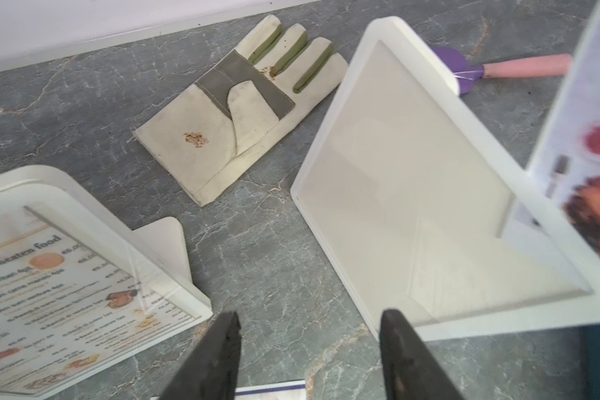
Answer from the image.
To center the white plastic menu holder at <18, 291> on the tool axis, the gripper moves 15.7 centimeters left and 5.0 centimeters down.
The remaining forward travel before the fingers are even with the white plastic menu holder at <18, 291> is 5.6 centimeters.
